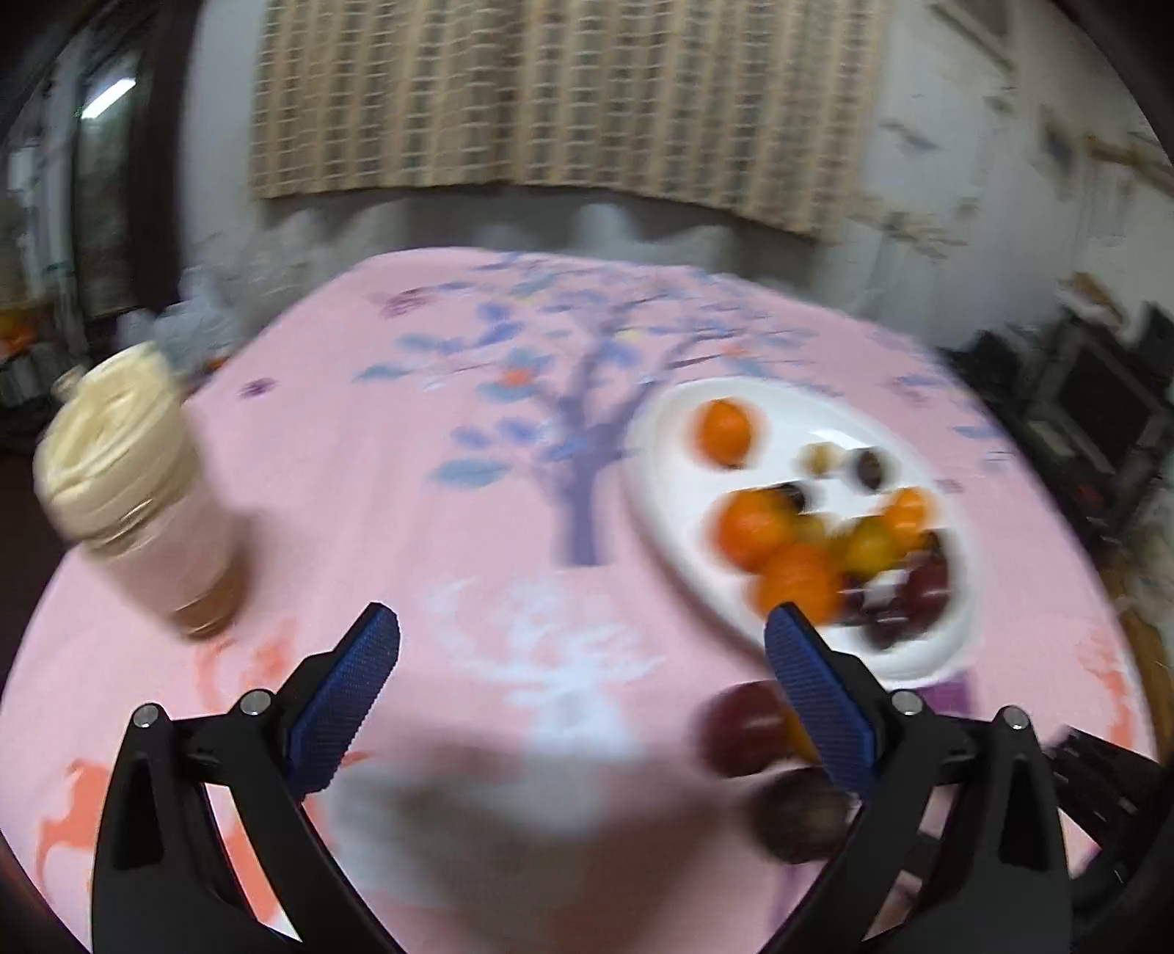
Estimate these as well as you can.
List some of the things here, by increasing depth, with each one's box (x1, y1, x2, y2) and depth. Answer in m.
- dark brown round fruit: [748, 768, 851, 864]; 0.119 m
- dark brown round fruit: [698, 681, 792, 777]; 0.138 m
- orange fruit: [751, 543, 839, 626]; 0.178 m
- dark brown round fruit: [865, 598, 912, 650]; 0.178 m
- dark brown round fruit: [900, 559, 950, 633]; 0.182 m
- dark brown round fruit: [839, 572, 867, 625]; 0.189 m
- orange fruit: [842, 515, 903, 582]; 0.205 m
- orange fruit: [714, 489, 792, 572]; 0.206 m
- orange fruit: [880, 487, 932, 556]; 0.228 m
- dark brown round fruit: [772, 481, 812, 514]; 0.229 m
- white oval plate: [625, 377, 980, 689]; 0.259 m
- orange fruit: [696, 399, 754, 467]; 0.268 m
- dark brown round fruit: [853, 448, 889, 492]; 0.284 m

